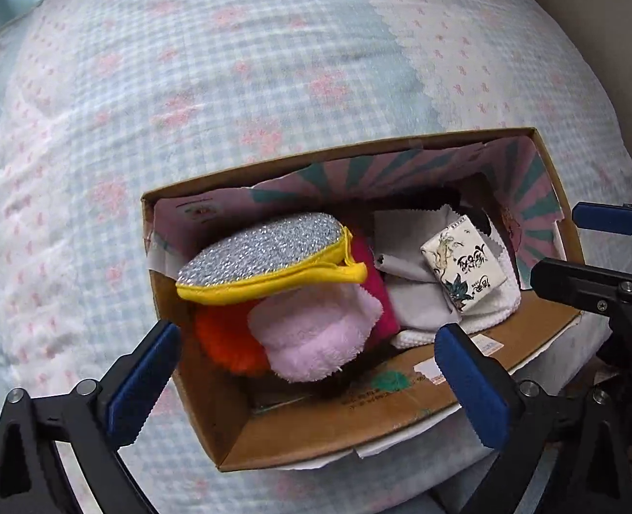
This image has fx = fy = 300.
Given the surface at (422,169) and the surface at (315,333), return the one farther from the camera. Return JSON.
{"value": "surface at (422,169)"}

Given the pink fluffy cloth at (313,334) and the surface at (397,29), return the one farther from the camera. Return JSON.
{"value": "surface at (397,29)"}

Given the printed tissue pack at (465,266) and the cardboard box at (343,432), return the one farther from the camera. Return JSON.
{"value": "printed tissue pack"}

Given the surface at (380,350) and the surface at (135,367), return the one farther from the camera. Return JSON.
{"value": "surface at (380,350)"}

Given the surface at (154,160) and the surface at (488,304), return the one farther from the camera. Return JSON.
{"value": "surface at (154,160)"}

